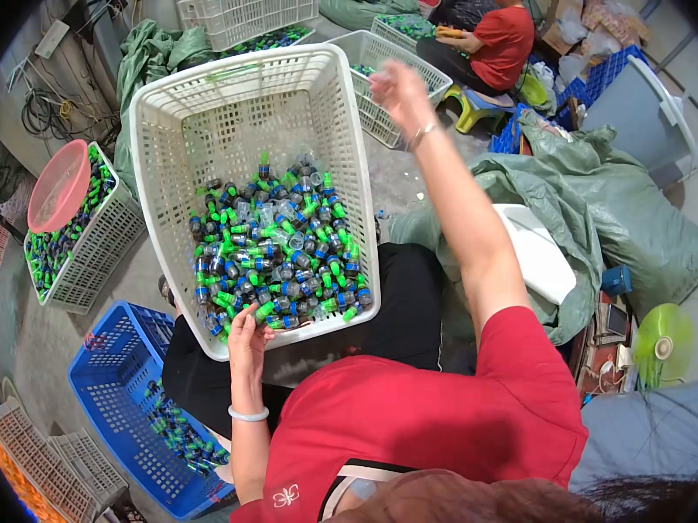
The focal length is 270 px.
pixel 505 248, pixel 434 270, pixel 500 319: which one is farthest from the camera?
pixel 434 270

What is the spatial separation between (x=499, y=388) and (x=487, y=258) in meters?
0.173

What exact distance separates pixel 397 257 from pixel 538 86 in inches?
78.51

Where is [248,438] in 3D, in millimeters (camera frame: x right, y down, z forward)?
(-177, 305, 367)

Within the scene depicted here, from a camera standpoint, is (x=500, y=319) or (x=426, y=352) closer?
(x=500, y=319)

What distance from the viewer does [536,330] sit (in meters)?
0.223

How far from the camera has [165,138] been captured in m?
0.484

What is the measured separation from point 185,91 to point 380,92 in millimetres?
390

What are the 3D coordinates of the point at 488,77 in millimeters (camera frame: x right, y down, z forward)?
(697, -943, 983)

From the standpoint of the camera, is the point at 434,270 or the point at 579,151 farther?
the point at 579,151

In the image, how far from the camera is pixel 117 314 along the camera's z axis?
0.554 m

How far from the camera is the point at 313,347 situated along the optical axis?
2.950 ft

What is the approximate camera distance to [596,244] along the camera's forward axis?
46.2 centimetres

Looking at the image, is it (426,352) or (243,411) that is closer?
(243,411)

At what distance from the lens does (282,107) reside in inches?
25.79

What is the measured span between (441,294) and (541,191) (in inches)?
14.96

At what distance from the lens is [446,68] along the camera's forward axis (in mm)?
1149

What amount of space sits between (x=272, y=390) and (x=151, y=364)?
491 mm

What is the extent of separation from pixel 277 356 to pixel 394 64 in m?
0.926

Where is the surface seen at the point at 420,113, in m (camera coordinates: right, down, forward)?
(0.096, -0.203, 0.318)

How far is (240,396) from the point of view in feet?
1.299

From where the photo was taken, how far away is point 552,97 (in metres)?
1.251

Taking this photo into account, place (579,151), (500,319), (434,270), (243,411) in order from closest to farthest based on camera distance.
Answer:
(500,319) → (243,411) → (434,270) → (579,151)
